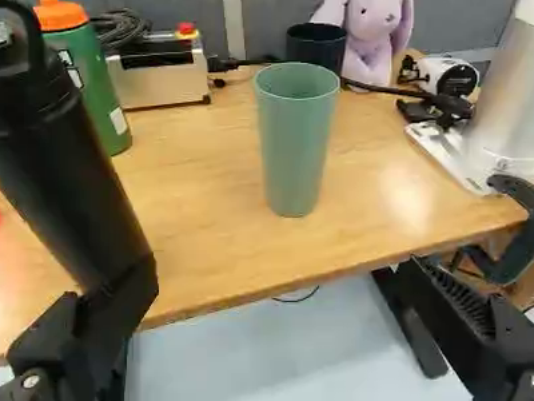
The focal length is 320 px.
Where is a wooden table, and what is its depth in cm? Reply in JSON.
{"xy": [196, 243], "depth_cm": 37.2}
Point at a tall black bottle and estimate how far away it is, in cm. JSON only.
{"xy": [59, 163], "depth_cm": 19.5}
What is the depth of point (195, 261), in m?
0.354
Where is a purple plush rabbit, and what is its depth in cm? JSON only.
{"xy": [378, 16], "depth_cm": 57.6}
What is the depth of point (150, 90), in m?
0.578
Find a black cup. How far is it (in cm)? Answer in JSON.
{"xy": [317, 47], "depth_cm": 41.0}
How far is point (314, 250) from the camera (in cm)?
36.7
